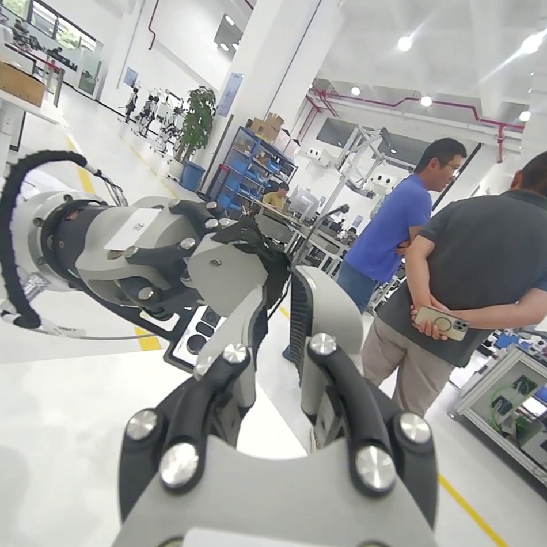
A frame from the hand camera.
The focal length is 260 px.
- the plant at 202,100 physical width: 0.53 m
- Distance (the white pillar at 289,37, the plant at 202,100): 1.87 m
- the white pillar at 289,37 distance from viewpoint: 4.48 m
